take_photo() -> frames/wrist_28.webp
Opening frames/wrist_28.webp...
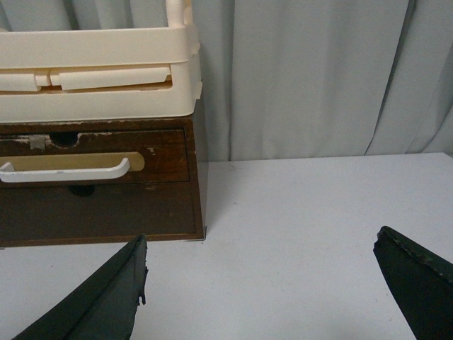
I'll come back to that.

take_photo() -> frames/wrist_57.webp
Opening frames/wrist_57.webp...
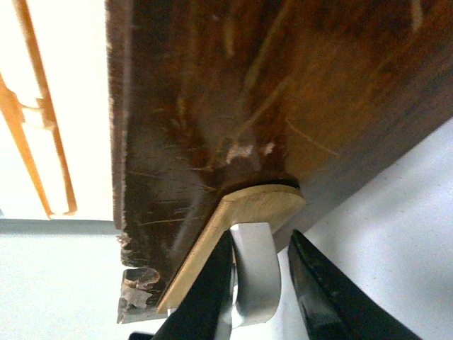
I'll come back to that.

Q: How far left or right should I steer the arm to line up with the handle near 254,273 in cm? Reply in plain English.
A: 0.1 centimeters right, approximately.
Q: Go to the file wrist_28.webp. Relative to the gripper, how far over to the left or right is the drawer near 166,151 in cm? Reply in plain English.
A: 9.0 centimeters left, roughly.
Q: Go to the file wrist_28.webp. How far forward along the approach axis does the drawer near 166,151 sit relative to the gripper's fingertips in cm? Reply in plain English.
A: 26.7 centimeters.
